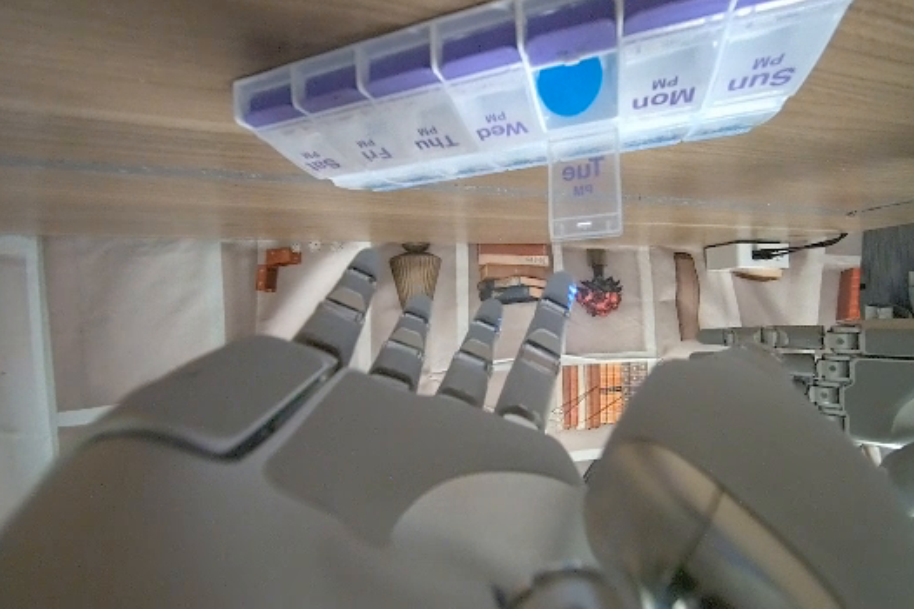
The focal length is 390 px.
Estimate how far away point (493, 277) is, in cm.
62.3
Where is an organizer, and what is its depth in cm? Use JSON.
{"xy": [578, 72], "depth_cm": 13.9}
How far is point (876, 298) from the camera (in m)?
1.54
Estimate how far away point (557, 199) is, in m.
0.18
